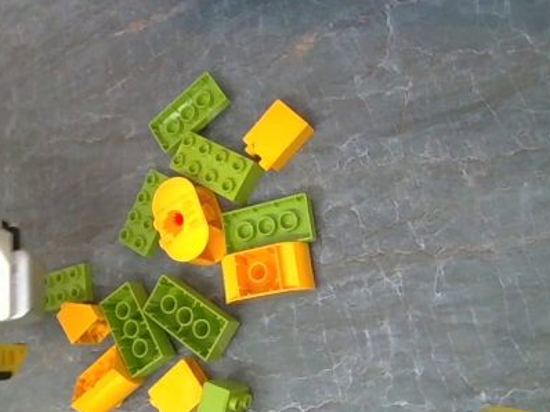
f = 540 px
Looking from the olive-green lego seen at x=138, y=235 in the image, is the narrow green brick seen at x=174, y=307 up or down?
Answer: down
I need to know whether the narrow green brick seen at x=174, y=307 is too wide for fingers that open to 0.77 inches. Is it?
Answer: yes
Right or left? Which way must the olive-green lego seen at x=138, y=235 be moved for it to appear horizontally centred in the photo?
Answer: right
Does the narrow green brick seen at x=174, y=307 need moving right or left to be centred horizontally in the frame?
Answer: right
